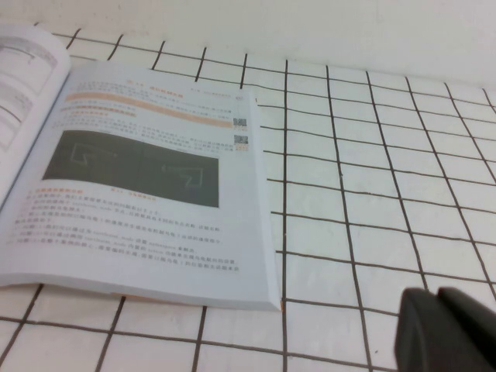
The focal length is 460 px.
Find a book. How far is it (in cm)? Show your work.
Pixel: (139, 194)
Endpoints: (20, 171), (264, 195)
Size in pixels = √((264 - 20)² + (195 - 171)²) = 245 px
True size ≈ 17.7 cm
Distance from the camera = focal length × true size / size in pixels = 460 × 17.7 / 245 = 33.2 cm
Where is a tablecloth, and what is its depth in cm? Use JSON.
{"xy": [372, 194], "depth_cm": 39.1}
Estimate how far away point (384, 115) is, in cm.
49.5
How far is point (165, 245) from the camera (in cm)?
29.4
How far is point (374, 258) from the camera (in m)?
0.33
